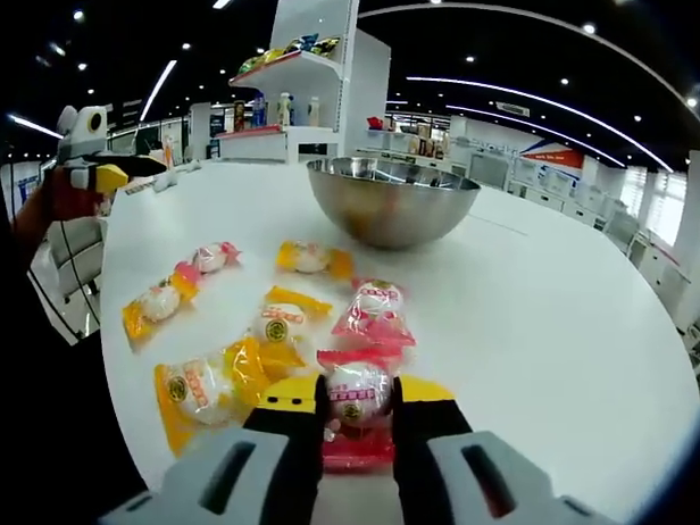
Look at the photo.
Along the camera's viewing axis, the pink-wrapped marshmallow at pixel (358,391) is 10 centimetres out.
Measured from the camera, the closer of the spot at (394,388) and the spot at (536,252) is the spot at (394,388).
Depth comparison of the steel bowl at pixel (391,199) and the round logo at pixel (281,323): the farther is the steel bowl.
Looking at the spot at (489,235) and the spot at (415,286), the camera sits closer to the spot at (415,286).
